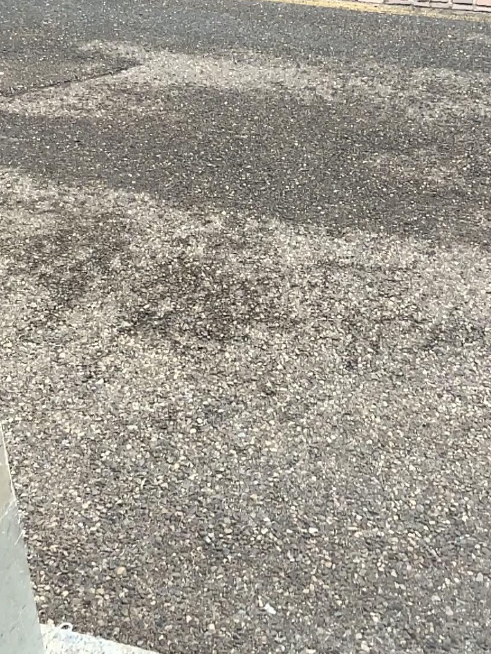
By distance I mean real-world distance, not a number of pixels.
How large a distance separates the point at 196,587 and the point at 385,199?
6.22 ft

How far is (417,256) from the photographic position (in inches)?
123

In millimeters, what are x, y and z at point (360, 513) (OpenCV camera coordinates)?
(259, 418, 2158)

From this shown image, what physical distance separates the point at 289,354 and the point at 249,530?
67cm

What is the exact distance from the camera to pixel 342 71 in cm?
460

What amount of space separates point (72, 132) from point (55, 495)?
6.88 ft

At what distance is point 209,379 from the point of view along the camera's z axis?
100 inches

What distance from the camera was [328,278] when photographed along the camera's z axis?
2985 millimetres

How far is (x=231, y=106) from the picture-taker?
13.7ft

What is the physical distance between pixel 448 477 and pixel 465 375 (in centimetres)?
41

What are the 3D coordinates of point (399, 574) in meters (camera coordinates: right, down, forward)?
(0.32, 0.52, 2.01)

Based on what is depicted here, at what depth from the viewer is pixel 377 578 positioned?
2002mm

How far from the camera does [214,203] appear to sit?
3388mm

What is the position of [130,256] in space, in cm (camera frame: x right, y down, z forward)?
(-38, -23, 306)

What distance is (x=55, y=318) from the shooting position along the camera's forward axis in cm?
276

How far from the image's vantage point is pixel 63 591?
1.93m
